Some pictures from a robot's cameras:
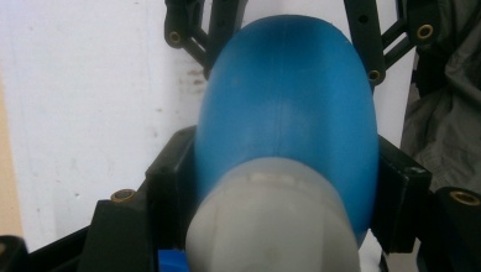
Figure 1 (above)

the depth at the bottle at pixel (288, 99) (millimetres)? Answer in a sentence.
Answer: The bottle at pixel (288, 99) sits about 68mm away.
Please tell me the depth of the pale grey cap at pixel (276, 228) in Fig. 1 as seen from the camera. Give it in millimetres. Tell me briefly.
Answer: Roughly 53mm from the viewpoint.
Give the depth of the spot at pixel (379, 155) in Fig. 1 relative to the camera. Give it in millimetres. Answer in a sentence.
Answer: I'd estimate 80mm.
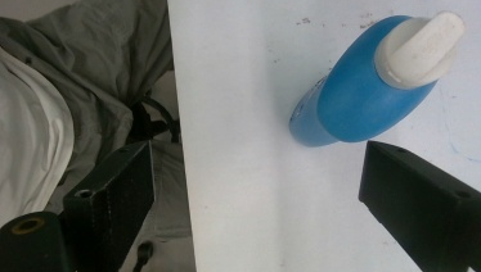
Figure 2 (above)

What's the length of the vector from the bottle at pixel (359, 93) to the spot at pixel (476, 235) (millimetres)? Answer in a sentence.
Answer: That's roughly 106mm.
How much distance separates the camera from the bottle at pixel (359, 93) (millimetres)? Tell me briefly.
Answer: 159mm or so.
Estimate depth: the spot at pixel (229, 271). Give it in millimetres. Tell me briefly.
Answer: Roughly 318mm from the viewpoint.
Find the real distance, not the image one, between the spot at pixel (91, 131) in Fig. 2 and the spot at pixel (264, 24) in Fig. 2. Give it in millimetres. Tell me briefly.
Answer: About 316mm.
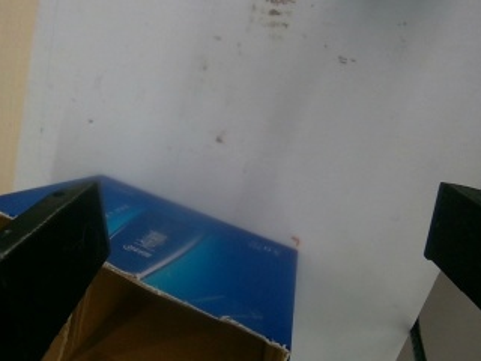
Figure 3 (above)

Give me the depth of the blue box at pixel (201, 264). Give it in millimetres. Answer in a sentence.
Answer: I'd estimate 263mm.
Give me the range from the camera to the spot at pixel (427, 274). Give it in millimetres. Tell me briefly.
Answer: About 333mm.
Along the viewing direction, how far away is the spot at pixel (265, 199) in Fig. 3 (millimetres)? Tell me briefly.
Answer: 350mm, roughly.
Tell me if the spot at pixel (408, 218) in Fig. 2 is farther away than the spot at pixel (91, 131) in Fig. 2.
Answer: no
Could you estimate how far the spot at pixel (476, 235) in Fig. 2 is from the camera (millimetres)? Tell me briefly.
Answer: 65mm, roughly.
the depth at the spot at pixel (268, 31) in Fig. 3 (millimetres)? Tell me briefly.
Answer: Roughly 319mm from the viewpoint.
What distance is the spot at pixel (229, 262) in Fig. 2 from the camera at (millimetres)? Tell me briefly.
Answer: 318mm from the camera.
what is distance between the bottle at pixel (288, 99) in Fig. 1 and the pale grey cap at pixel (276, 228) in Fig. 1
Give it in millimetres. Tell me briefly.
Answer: Straight line: 32mm.
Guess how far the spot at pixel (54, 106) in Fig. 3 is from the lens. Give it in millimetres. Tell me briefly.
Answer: About 376mm.
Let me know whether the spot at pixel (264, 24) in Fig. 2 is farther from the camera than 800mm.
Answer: no
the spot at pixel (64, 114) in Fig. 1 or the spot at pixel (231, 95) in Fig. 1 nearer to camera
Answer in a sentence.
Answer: That's the spot at pixel (231, 95) in Fig. 1.
